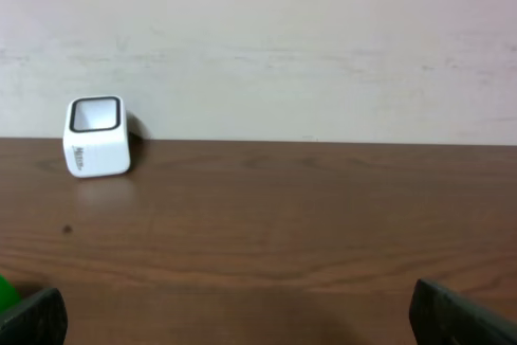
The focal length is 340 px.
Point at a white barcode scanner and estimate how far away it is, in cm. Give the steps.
Pixel: (94, 133)
Opposite edges: (62, 139), (126, 133)
Size in the image = sqrt((126 - 62)^2 + (139 - 133)^2) = 64 px
Real size: about 8.6 cm
Distance from the camera = focal length * real size / size in the image = 340 * 8.6 / 64 = 45.7 cm
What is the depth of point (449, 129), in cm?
56.1
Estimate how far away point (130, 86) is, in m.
0.563
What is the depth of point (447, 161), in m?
0.529
